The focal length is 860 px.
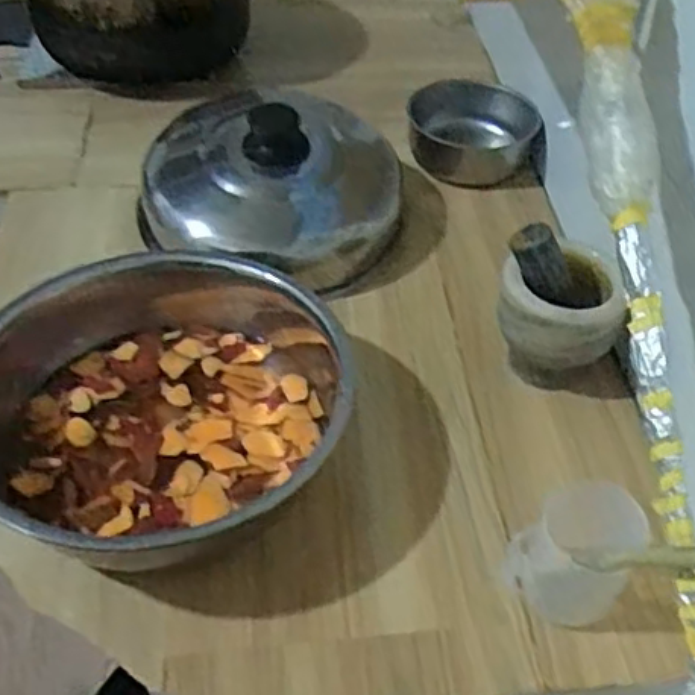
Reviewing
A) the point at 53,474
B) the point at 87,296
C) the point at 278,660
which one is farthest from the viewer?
the point at 87,296

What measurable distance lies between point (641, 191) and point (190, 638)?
0.421 m

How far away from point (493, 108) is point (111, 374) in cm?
54.9

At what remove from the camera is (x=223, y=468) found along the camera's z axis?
2.146 ft

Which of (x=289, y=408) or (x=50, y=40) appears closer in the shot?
(x=289, y=408)

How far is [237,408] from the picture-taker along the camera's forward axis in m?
0.690

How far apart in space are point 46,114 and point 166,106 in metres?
0.138

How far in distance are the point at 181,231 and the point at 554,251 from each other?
0.356m

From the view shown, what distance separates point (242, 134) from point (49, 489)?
0.385 metres

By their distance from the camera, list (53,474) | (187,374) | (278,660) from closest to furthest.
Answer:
1. (278,660)
2. (53,474)
3. (187,374)

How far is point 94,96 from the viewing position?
3.441 feet

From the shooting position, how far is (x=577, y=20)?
594 mm

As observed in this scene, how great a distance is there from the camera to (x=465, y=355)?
2.517ft

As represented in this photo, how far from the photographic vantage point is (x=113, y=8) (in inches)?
38.77

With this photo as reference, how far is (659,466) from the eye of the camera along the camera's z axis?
51.9 centimetres

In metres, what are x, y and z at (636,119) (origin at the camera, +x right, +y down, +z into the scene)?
(0.196, -0.155, 0.566)

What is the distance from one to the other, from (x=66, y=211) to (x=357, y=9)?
587mm

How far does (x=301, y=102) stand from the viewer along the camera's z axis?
3.059 ft

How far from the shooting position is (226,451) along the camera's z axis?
0.665m

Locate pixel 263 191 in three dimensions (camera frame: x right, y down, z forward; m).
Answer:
(-0.079, -0.148, 0.823)

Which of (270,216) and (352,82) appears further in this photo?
(352,82)

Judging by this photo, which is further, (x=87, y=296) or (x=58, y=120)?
(x=58, y=120)

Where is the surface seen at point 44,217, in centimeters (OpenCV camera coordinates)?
(-32.5, -14.0, 95.6)
